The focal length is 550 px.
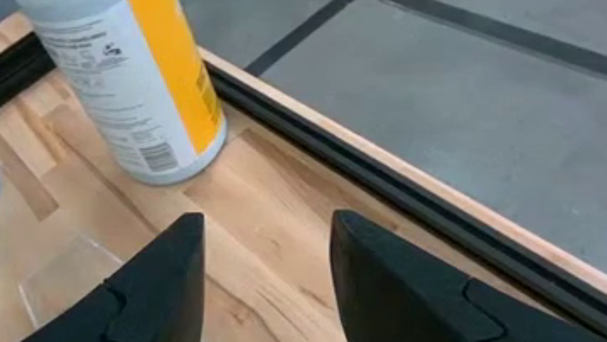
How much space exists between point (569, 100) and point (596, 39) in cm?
25.9

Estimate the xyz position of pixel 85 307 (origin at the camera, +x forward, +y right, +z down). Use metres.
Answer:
(0.065, -0.027, 0.017)

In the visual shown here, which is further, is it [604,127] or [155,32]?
[604,127]

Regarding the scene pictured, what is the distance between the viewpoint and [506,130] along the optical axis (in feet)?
5.017

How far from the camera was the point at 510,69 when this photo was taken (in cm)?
166.1

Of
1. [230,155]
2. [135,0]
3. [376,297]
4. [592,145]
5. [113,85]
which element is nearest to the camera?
[376,297]

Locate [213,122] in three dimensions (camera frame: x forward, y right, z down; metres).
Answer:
(0.474, -0.080, -0.043)

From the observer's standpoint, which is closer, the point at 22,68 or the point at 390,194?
the point at 390,194

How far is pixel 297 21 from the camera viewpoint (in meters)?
1.974

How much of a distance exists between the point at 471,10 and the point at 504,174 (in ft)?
2.193

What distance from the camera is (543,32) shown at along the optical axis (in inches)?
68.35

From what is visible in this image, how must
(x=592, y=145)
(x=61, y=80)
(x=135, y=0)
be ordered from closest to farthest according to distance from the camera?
(x=135, y=0)
(x=61, y=80)
(x=592, y=145)

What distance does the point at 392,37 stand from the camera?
72.25 inches

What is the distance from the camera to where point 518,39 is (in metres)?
1.733

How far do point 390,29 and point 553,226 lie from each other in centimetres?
83.9

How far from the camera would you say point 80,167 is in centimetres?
51.5

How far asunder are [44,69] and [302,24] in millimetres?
1423

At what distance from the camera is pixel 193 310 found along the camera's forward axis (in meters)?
0.083

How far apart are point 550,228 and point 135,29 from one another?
3.953 ft

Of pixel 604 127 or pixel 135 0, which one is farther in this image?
pixel 604 127

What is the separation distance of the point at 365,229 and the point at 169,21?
1.060ft

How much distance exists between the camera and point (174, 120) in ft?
1.414

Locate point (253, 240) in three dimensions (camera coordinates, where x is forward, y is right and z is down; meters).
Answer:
(0.433, -0.040, 0.054)
